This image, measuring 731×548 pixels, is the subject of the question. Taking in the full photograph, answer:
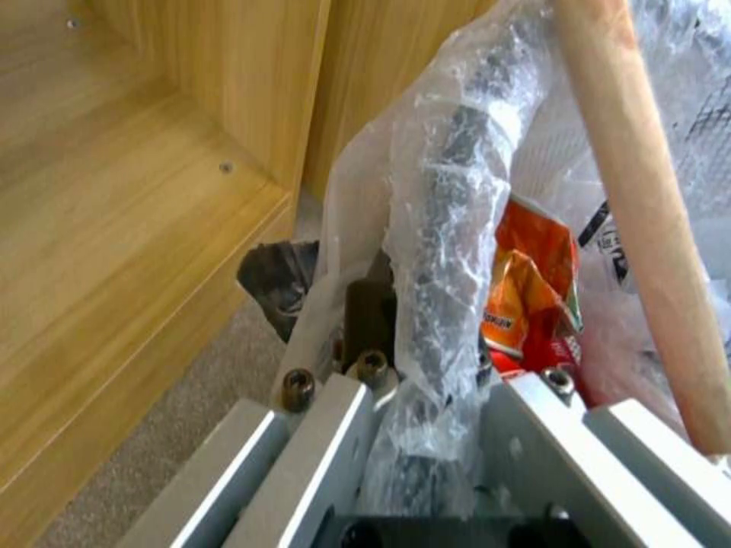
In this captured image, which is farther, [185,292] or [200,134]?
[200,134]

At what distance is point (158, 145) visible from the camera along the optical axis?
0.425m

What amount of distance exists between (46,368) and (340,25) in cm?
34.0

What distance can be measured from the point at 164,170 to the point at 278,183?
4.93 inches

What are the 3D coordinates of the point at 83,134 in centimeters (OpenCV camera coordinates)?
(-30.4, -11.6, 39.7)

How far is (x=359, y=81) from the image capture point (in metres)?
0.440

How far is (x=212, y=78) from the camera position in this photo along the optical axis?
1.464 ft

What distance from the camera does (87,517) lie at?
0.319m

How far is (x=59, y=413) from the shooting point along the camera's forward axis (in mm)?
275

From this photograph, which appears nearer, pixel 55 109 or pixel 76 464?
pixel 76 464

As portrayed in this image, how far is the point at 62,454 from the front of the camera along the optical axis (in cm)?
28.3

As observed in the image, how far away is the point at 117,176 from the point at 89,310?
126 millimetres

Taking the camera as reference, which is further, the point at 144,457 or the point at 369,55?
the point at 369,55

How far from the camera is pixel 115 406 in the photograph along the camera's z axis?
31.8 centimetres

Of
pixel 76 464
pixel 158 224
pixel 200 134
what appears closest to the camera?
pixel 76 464

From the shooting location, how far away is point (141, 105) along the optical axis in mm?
444

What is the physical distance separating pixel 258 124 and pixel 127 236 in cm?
17.0

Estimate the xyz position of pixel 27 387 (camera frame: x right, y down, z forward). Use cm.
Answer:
(-25.3, 6.2, 27.6)

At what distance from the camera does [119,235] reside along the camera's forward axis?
0.359 m

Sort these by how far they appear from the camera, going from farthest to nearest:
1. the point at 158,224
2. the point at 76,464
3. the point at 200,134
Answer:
the point at 200,134 > the point at 158,224 > the point at 76,464

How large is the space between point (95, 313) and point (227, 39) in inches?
9.99

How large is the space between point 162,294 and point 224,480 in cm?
32.0

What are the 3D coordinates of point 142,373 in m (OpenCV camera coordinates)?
(-0.200, 0.066, 0.333)
